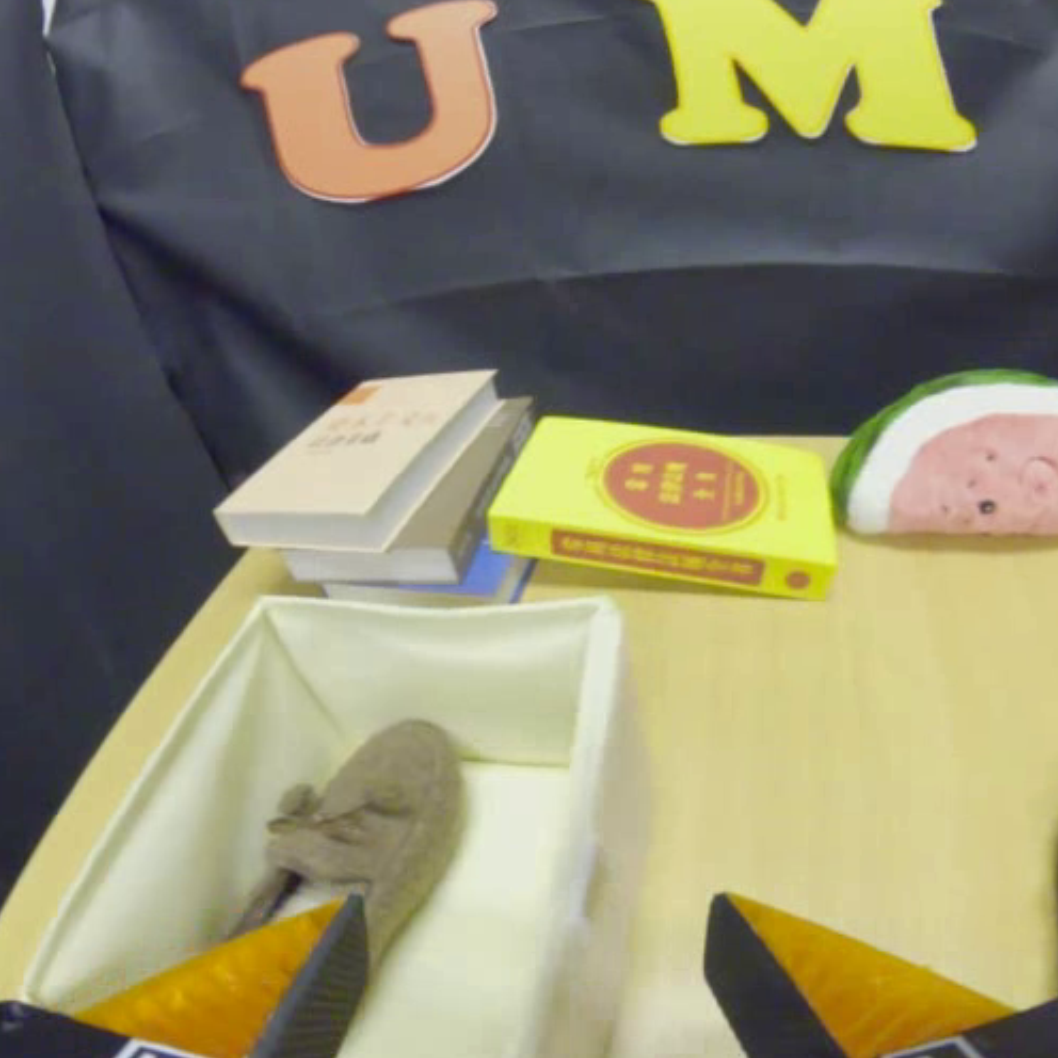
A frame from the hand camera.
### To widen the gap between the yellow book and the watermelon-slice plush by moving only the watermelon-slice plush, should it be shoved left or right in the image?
Right

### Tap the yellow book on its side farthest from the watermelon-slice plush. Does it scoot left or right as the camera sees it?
Right

